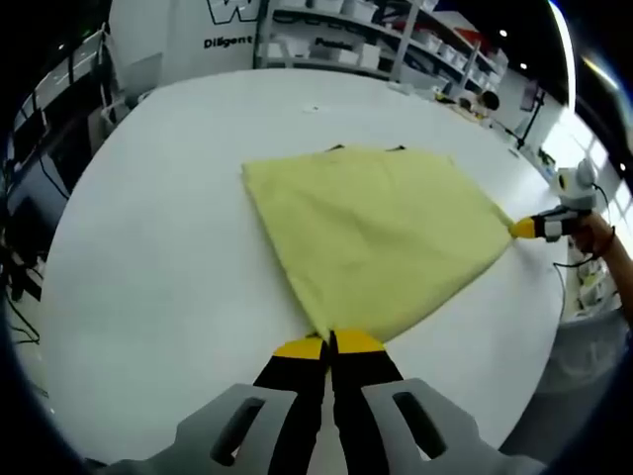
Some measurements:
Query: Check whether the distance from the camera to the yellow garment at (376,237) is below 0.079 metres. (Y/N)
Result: N
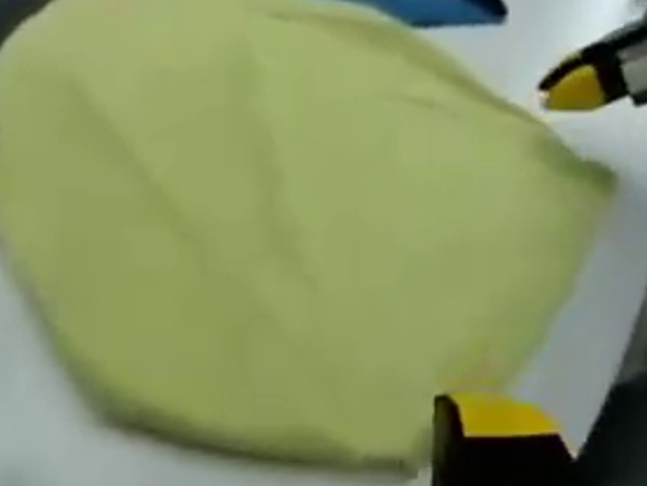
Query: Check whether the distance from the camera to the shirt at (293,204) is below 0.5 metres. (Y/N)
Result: Y
